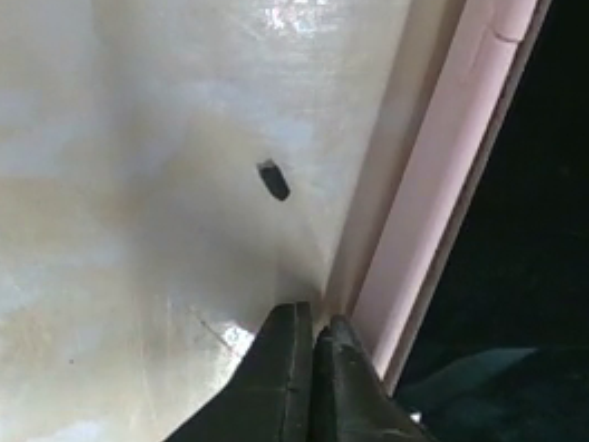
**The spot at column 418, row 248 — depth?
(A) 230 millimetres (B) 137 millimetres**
B

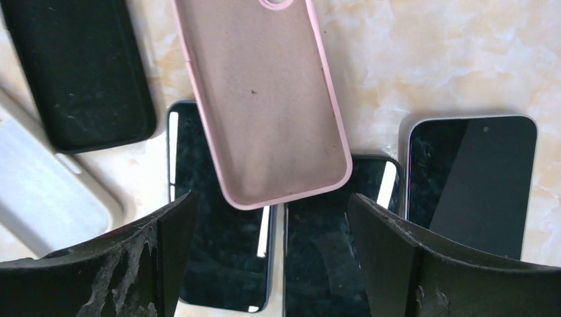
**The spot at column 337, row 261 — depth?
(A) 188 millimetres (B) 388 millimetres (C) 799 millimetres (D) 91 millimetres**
A

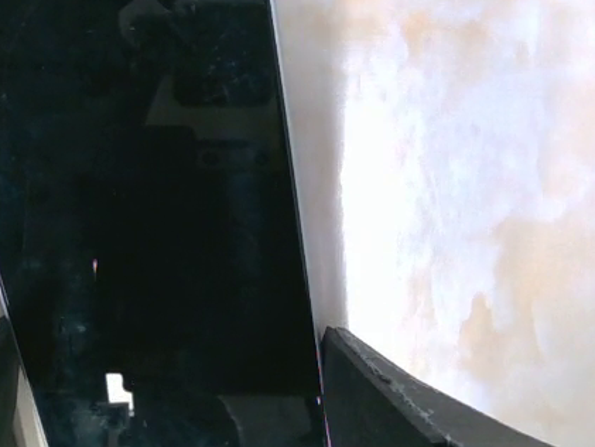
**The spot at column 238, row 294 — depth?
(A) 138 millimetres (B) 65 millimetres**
A

